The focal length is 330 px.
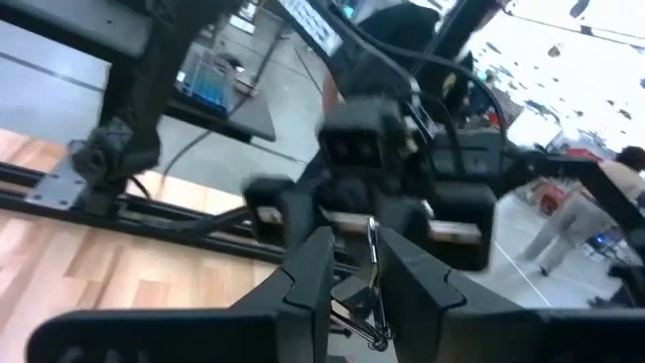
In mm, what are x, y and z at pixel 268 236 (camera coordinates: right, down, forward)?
(-48, 44, 278)

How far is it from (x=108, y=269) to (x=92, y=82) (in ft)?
8.16

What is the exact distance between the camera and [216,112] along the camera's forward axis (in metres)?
0.84

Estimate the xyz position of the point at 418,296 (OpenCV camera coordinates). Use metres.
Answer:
(0.019, 0.023, 0.066)

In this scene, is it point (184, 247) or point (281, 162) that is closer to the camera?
point (184, 247)

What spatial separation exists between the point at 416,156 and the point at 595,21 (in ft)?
14.99

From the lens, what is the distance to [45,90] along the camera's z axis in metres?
2.01

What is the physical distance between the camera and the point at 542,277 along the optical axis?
3.58 meters

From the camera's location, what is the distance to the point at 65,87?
2125 millimetres

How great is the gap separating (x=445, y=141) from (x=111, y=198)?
1.557 feet

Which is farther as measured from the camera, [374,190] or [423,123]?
[423,123]

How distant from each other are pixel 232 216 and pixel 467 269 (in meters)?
0.41

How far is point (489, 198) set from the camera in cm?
20.3

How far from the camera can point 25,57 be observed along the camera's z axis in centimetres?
215.3

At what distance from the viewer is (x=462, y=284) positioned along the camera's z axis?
0.219ft

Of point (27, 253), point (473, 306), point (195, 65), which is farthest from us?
point (195, 65)

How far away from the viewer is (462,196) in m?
0.21

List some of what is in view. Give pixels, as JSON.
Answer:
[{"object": "small binder clip", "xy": [371, 303]}]
